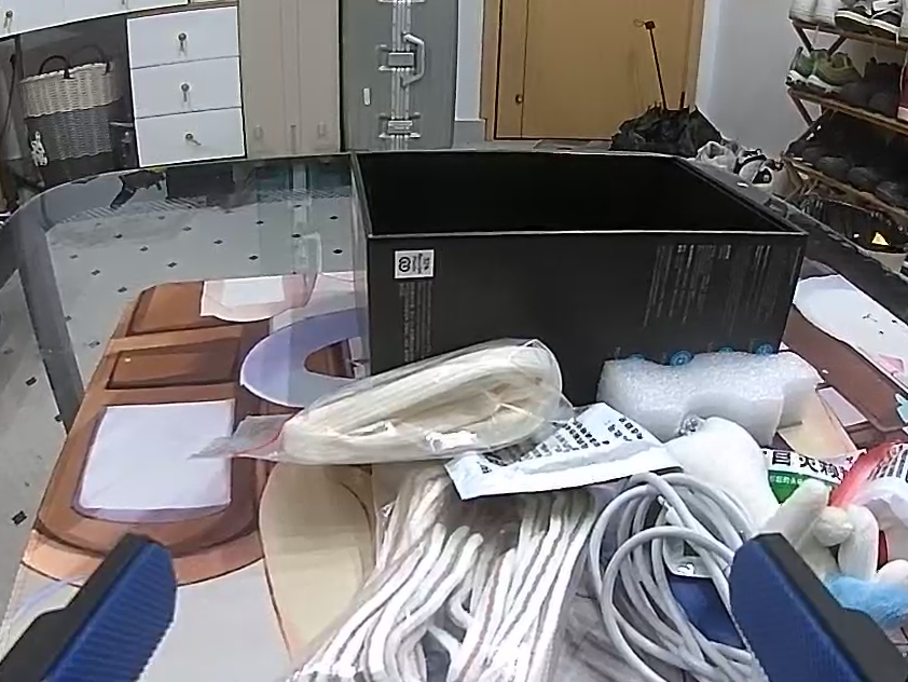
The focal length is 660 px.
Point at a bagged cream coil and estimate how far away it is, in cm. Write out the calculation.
Position in the image: (438, 401)
Opposite edges: (384, 373), (409, 463)
Size in the image = √((409 − 384)² + (463 − 373)²) = 93 px
Physical size ≈ 2.7 cm
Depth = focal length × physical size / size in the image = 660 × 2.7 / 93 = 19.2 cm
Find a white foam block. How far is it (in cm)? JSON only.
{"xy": [707, 385], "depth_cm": 23.7}
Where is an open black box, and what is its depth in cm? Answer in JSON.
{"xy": [583, 267], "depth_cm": 22.8}
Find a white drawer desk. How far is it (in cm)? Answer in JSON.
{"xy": [136, 40], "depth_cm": 166.0}
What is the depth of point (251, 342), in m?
0.296
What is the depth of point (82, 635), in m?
0.072
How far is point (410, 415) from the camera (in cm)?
18.8
